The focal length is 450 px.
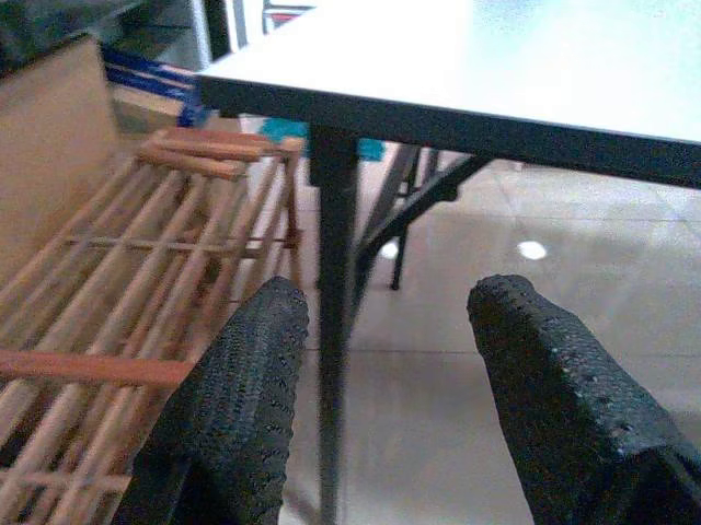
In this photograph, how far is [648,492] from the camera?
0.054 metres

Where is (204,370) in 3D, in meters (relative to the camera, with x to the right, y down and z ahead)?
(-0.023, 0.017, 0.067)

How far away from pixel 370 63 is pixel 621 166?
6.39 inches

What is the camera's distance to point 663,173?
0.225m

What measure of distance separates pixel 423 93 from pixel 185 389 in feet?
0.732

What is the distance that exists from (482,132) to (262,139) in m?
0.493

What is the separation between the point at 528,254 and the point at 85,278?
3.560ft

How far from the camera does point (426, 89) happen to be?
0.254 metres

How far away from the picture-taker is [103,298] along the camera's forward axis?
1.514 feet

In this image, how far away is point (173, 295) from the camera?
1.476 feet

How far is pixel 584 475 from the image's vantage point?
6.0 centimetres

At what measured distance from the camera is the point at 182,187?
641 mm

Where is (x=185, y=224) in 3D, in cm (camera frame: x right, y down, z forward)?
(-21.1, -4.6, 55.9)

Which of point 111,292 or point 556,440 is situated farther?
point 111,292

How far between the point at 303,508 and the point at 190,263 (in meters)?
0.486

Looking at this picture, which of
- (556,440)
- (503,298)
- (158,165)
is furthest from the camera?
(158,165)

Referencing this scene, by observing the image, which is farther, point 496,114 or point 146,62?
point 146,62

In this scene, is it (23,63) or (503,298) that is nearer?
(503,298)

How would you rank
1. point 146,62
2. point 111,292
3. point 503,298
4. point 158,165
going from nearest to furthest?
1. point 503,298
2. point 111,292
3. point 158,165
4. point 146,62

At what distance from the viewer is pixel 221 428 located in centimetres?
6.0

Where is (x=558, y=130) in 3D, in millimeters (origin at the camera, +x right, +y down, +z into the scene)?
(103, -66, 224)

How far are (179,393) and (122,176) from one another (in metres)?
0.630

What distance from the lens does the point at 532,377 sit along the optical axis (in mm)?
74
